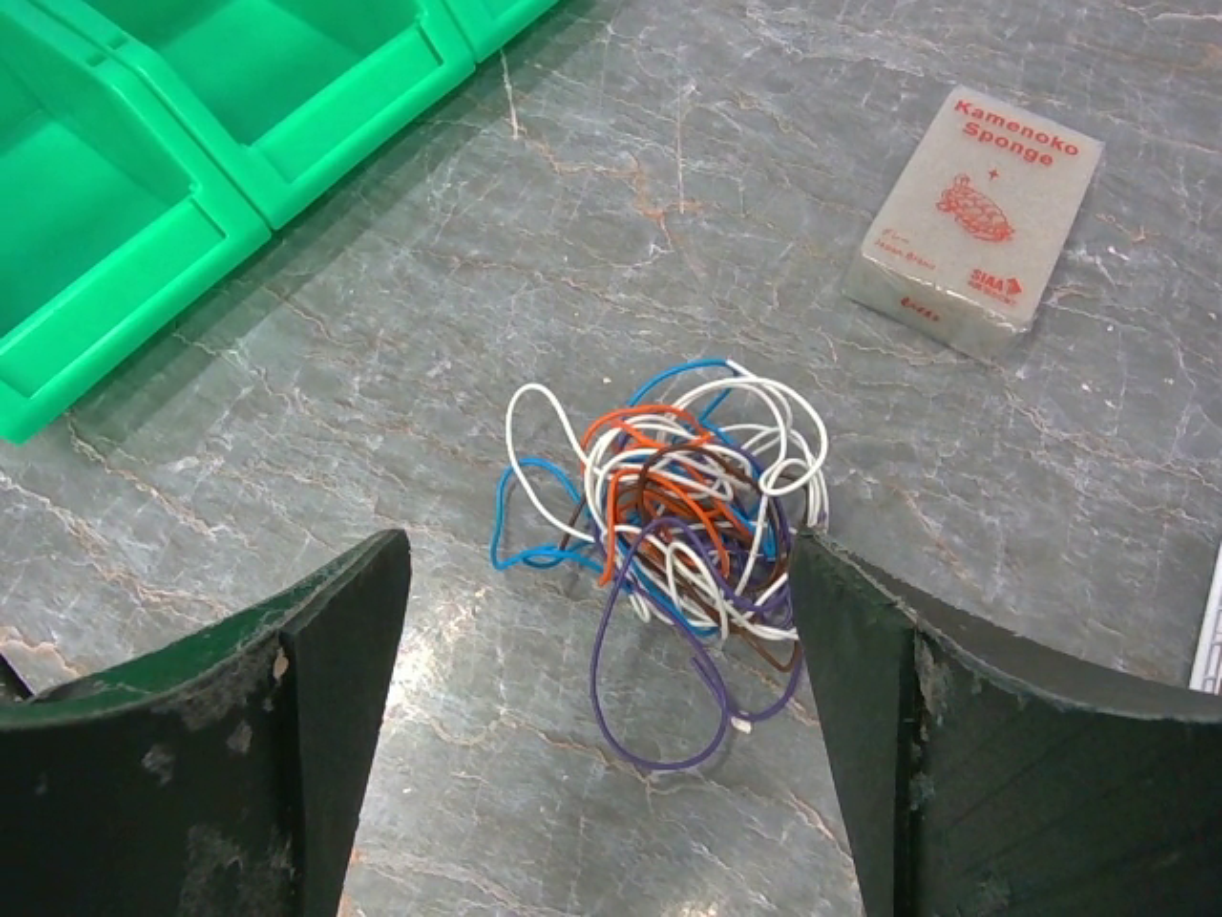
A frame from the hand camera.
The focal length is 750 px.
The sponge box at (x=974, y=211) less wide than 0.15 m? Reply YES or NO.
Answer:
YES
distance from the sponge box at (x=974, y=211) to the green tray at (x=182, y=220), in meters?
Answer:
0.304 m
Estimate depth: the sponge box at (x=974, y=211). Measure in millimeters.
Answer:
295 mm
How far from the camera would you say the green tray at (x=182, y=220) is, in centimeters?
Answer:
27.3 cm
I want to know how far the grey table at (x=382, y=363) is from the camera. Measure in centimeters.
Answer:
29.9 cm
